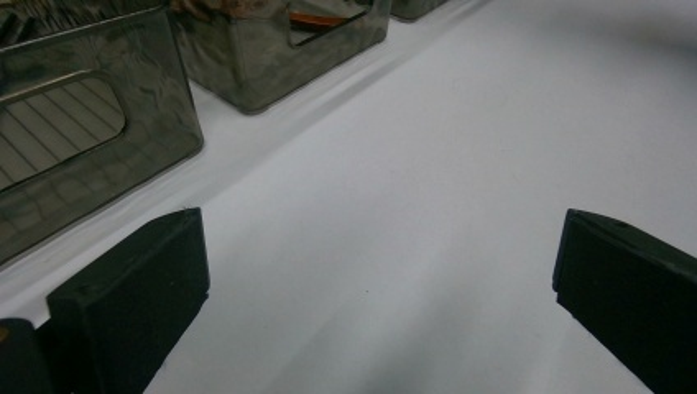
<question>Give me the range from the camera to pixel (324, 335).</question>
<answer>136 mm.</answer>
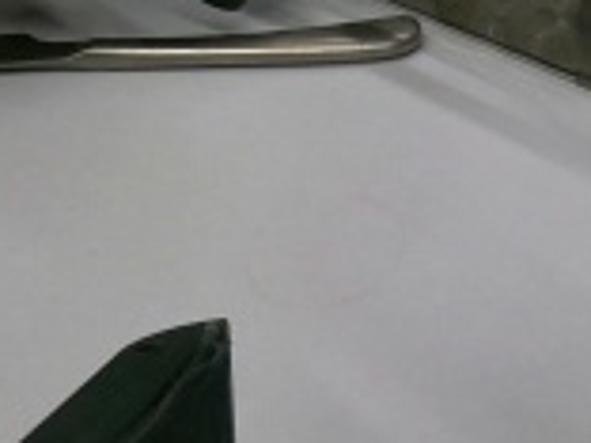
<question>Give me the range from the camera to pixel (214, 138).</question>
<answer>248 mm.</answer>
